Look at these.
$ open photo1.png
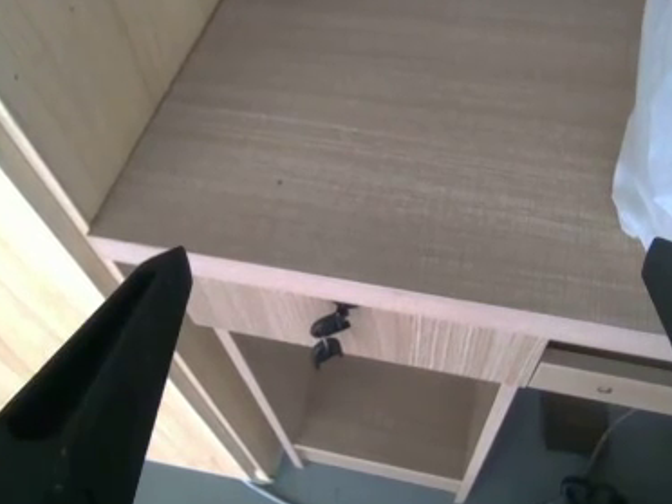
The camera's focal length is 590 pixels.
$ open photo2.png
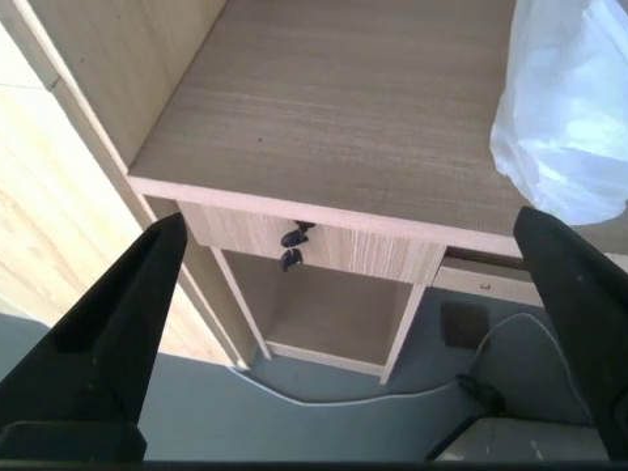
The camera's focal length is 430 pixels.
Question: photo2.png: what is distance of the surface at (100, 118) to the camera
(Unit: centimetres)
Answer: 36.8 centimetres

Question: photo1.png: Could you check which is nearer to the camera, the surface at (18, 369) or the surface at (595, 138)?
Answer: the surface at (595, 138)

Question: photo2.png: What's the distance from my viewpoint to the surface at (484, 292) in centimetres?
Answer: 49.9 centimetres

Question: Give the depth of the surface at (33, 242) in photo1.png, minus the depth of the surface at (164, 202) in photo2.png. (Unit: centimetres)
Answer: -8.3 centimetres

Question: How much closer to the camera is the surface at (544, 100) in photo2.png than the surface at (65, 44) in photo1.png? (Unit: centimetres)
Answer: 4.9 centimetres

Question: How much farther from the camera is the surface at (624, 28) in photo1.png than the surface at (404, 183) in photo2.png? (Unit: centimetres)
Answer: 9.6 centimetres

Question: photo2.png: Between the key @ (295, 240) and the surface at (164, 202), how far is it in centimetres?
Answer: 17.0 centimetres

